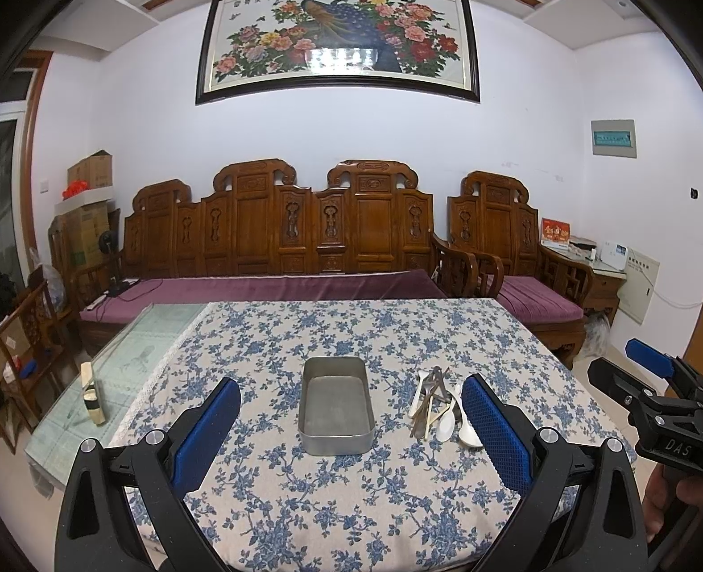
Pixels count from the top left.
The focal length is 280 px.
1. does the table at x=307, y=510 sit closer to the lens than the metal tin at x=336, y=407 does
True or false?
true
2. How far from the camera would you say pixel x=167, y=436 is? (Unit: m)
0.063 m
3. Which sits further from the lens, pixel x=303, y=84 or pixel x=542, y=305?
pixel x=303, y=84
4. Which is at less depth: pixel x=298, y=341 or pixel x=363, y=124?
pixel x=298, y=341
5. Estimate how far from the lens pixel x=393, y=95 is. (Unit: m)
1.345 m
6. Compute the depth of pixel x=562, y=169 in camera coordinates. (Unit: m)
1.447 m
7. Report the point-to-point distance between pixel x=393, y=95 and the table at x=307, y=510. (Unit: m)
1.825 m
